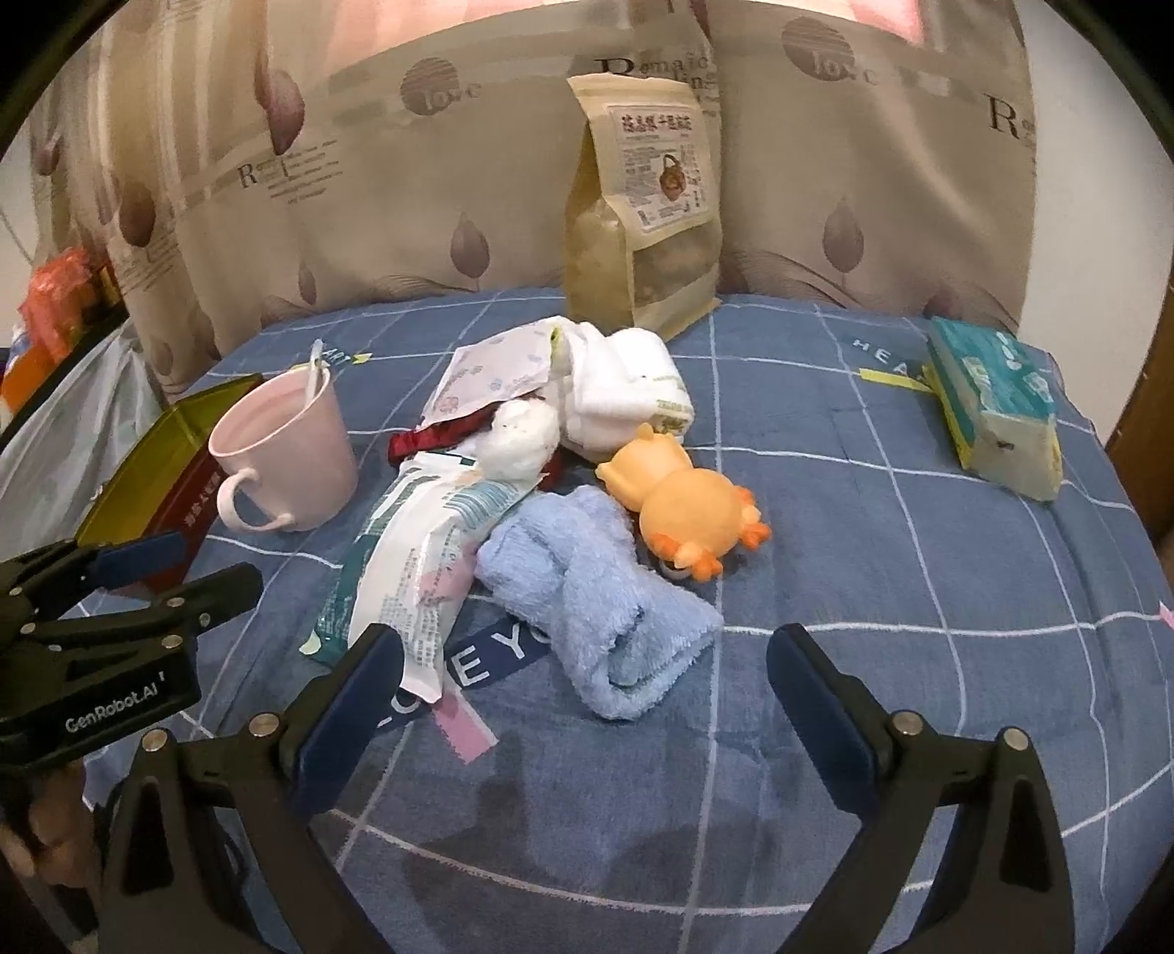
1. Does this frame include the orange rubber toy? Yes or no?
yes
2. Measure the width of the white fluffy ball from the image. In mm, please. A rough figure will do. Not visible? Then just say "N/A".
41 millimeters
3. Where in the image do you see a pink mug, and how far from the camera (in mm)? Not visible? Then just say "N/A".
(287, 448), 224 millimeters
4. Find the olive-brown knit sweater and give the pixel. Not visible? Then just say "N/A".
N/A
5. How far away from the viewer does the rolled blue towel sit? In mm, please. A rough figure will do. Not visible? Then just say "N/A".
167 millimeters
